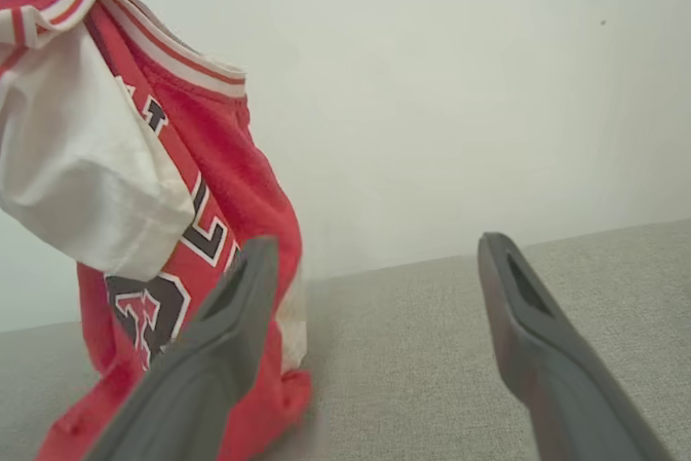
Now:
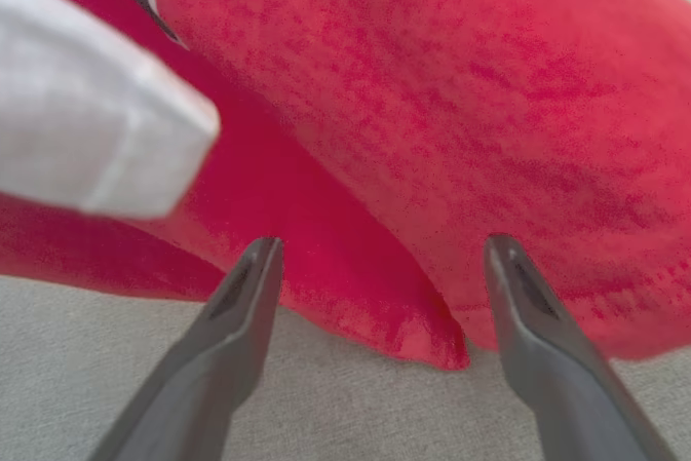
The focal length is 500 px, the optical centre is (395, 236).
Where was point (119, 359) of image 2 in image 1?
out of view
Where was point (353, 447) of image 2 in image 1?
out of view
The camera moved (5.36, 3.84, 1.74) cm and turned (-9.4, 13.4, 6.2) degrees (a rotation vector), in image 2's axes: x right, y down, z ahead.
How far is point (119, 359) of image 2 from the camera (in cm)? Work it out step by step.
Same point in image 1: out of view, so can't triangulate
Estimated depth ≈ 25.1 cm
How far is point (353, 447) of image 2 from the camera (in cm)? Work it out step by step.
Same point in image 1: out of view, so can't triangulate
Estimated depth ≈ 20.0 cm
